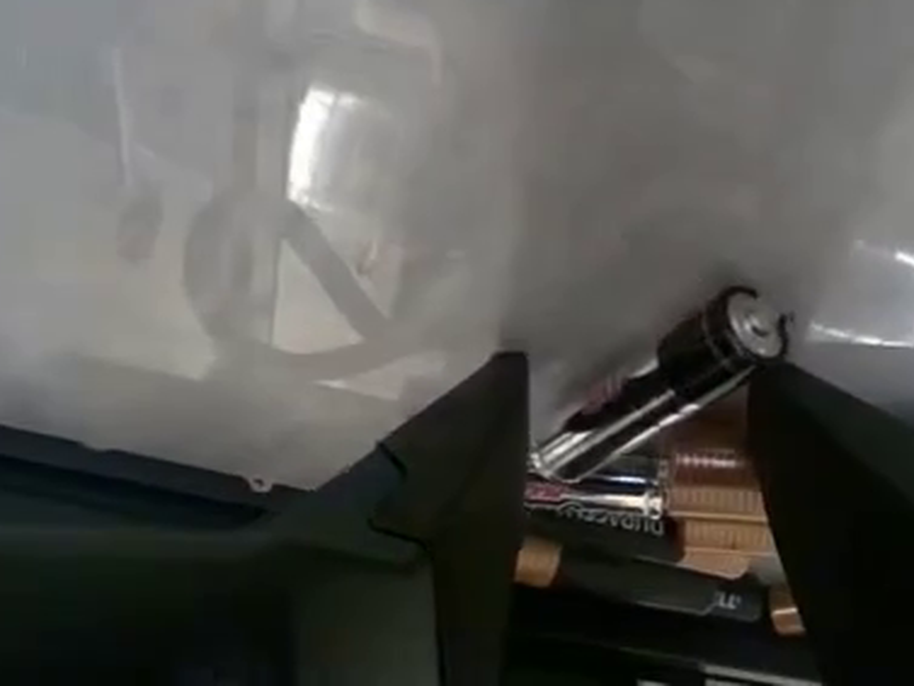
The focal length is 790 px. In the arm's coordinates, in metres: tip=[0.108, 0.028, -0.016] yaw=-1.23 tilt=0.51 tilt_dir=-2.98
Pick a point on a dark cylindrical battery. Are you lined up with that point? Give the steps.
Dark cylindrical battery: pixel (701, 352)
Where the gripper would land: (622, 394)
Gap right in the picture ≈ 0.009 m
Gap up in the picture ≈ 0.015 m
Picture right, in the arm's axes = (cos(yaw), sin(yaw)) = (cos(-1.23), sin(-1.23)) = (0.334, -0.942)
Picture up, in the arm's axes = (-sin(yaw), cos(yaw)) = (0.942, 0.334)
Move = gap right × picture right + gap up × picture up = 0.009 × (0.334, -0.942) + 0.015 × (0.942, 0.334) = (0.017, -0.003) m
New position = tip + move = (0.108, 0.028) + (0.017, -0.003) = (0.125, 0.025) m
Length of the move = √(0.017² + (-0.003)²) = 0.017 m
Lined up (within 0.02 m)? 0.017 < 0.02, so yes
